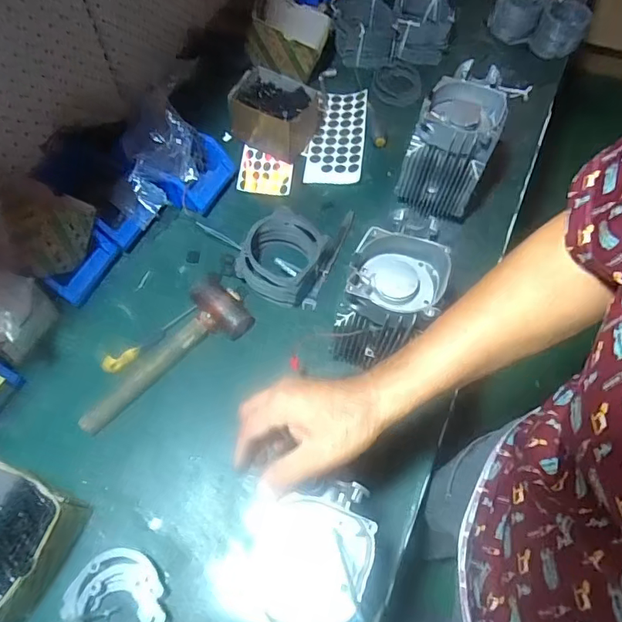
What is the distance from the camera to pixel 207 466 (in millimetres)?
665

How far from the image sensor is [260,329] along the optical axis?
2.449 feet

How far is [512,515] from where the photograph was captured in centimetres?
32.1

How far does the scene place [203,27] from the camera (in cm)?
101.6

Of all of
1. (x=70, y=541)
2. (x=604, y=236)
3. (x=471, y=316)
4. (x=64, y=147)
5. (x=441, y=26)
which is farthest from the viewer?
(x=441, y=26)

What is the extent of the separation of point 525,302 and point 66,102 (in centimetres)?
76.1

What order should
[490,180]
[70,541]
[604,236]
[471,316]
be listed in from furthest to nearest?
[490,180] > [70,541] > [471,316] > [604,236]

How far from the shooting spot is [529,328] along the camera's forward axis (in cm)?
37.9

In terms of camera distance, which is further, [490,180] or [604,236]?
[490,180]

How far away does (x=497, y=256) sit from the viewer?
856 millimetres

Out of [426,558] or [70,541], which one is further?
[426,558]

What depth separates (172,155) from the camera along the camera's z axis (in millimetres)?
790

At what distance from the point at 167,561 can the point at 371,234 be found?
1.591 feet

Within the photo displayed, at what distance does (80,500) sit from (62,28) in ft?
2.23

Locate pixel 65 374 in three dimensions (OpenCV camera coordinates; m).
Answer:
(-0.358, 0.093, 0.701)

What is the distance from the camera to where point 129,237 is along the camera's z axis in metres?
0.76

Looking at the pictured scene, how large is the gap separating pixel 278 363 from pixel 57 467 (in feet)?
1.08

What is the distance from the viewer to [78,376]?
0.70m

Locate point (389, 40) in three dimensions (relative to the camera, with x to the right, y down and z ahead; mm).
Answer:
(166, -573, 1017)

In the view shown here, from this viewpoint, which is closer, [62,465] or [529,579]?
[529,579]

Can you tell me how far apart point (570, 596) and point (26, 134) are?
858mm

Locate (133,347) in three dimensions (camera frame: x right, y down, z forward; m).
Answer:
(-0.261, 0.054, 0.705)

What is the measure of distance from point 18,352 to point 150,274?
22.3 cm
